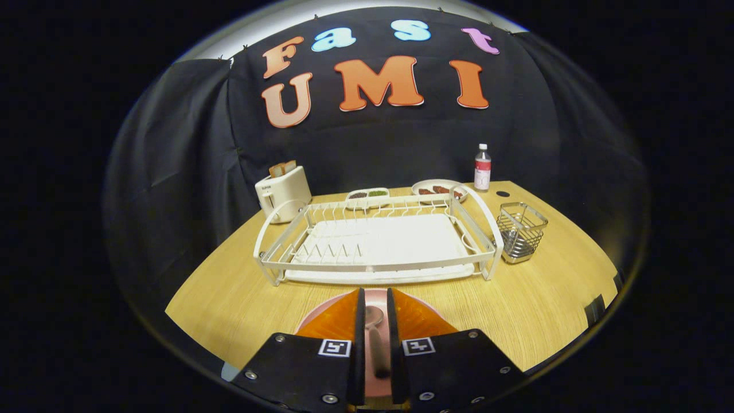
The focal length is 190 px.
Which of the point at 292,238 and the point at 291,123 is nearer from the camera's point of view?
the point at 292,238

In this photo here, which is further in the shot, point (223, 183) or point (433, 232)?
point (223, 183)

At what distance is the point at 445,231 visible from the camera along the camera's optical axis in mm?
395

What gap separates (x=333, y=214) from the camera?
0.524 metres

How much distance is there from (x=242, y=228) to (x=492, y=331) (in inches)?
30.67

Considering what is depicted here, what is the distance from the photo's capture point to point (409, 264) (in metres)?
0.244

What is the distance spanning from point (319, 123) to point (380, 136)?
0.273 metres

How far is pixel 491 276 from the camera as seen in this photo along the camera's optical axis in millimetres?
230

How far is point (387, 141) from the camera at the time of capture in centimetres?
70.8

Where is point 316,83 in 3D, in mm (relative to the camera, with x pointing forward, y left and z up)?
(596, 241, 652)

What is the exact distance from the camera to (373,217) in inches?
20.02

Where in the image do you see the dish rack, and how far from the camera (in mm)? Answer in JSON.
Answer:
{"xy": [375, 244], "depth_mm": 394}

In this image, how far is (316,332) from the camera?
0.262 feet

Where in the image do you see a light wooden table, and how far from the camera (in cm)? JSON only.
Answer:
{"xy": [229, 297], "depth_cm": 24.8}

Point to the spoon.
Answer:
(375,338)

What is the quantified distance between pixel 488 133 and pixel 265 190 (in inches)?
34.98

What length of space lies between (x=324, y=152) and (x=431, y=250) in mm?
658

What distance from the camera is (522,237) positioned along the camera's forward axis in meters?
0.282

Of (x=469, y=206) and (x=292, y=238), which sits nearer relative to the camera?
(x=292, y=238)

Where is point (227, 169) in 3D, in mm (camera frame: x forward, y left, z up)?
(717, 730, 259)
